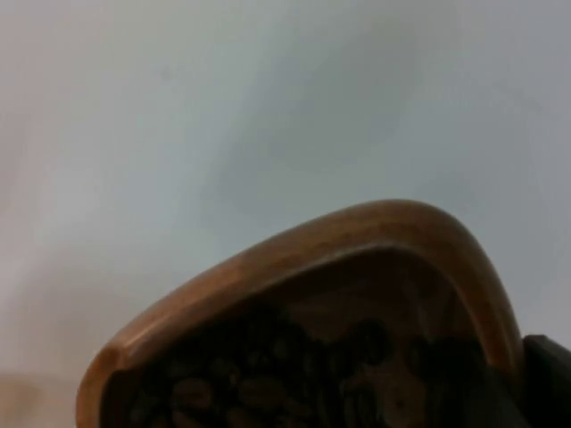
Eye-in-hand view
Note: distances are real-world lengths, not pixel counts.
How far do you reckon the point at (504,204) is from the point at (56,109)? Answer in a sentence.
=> A string stretched from the point at (504,204) to the point at (56,109) would measure 29.2 centimeters.
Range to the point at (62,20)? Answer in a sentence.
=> From where the picture was taken, the point at (62,20) is about 35.6 centimeters away.
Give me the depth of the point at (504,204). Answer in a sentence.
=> Relative to the camera, the point at (504,204) sits at a depth of 34.6 centimeters.
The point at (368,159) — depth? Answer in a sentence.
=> The distance from the camera to the point at (368,159) is 34.9 centimeters.
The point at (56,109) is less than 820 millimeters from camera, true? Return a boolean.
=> true
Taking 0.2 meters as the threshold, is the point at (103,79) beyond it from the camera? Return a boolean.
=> true
